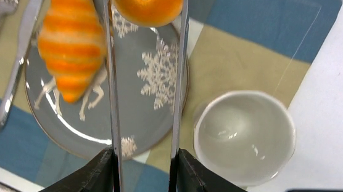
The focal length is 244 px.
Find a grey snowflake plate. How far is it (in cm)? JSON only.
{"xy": [134, 107], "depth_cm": 31.7}
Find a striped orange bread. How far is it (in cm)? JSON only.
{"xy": [71, 39], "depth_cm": 26.5}
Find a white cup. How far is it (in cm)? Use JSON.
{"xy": [244, 135], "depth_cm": 29.3}
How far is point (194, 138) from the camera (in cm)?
20.8
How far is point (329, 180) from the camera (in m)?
0.303
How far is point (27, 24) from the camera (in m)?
0.328
